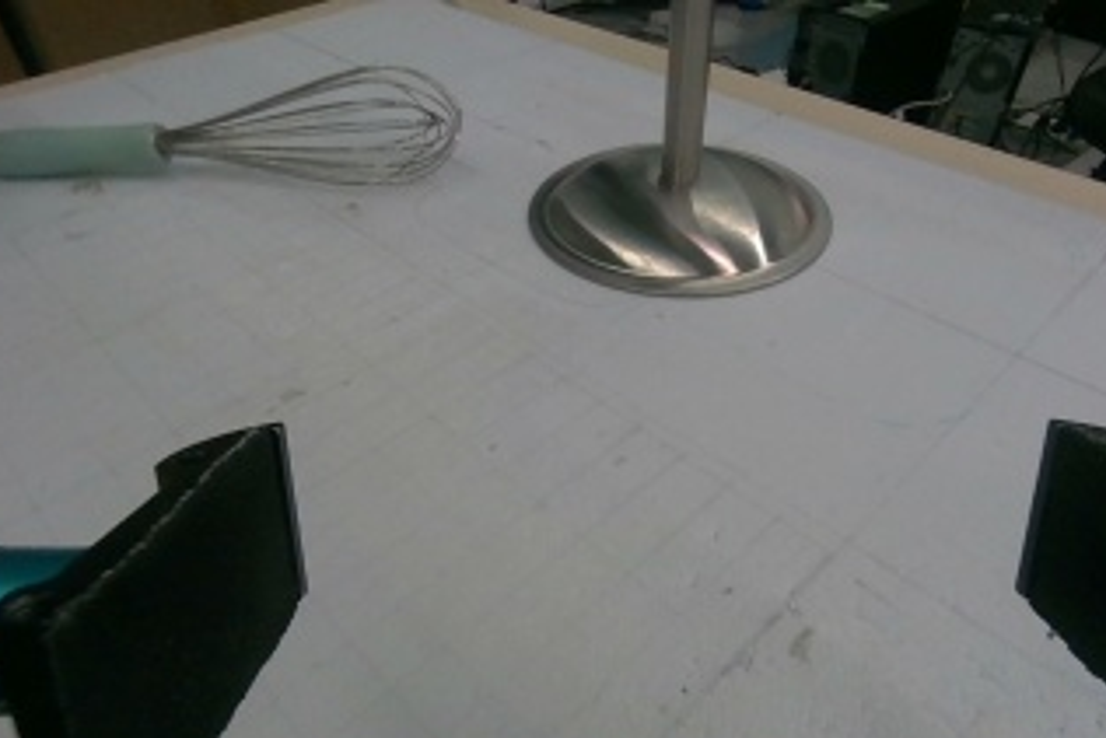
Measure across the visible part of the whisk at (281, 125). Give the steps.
Physical size: about 26.8 cm
Edges: (43, 125), (460, 125)
Apparent size = 460 - 43 = 417 px
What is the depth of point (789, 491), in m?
0.247
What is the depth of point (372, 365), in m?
0.300
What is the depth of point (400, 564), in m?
0.231
